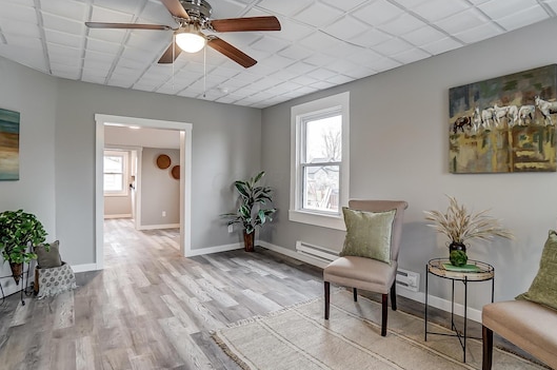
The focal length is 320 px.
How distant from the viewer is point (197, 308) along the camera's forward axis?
309 cm

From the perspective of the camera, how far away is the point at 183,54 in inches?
123

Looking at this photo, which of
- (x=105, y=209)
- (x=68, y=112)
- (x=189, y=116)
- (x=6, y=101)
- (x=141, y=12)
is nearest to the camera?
(x=141, y=12)

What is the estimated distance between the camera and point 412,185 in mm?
3343

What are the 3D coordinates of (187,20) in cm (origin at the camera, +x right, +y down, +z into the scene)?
(-59, -106, 202)

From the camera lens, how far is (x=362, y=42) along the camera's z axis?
111 inches

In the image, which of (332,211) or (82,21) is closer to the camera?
(82,21)

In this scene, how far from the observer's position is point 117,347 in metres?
2.37

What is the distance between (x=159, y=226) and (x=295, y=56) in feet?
20.5

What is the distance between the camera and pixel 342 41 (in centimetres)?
281

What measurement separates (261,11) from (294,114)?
262 centimetres

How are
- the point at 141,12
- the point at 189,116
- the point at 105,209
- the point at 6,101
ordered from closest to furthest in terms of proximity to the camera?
the point at 141,12, the point at 6,101, the point at 189,116, the point at 105,209

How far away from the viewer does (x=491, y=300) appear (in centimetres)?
268

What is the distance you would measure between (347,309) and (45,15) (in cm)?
352

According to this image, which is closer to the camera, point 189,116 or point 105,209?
point 189,116

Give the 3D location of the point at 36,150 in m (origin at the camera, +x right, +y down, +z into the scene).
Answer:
(-2.85, -0.41, 3.69)

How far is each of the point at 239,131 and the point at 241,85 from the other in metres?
1.35

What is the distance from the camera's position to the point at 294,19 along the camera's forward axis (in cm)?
242

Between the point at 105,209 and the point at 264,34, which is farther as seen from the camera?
the point at 105,209

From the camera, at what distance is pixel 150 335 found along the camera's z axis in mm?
2555

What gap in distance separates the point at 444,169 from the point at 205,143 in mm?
3533

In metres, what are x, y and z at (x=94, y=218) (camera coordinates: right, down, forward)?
(-2.48, 0.45, 4.24)

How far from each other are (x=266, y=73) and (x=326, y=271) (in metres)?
2.31
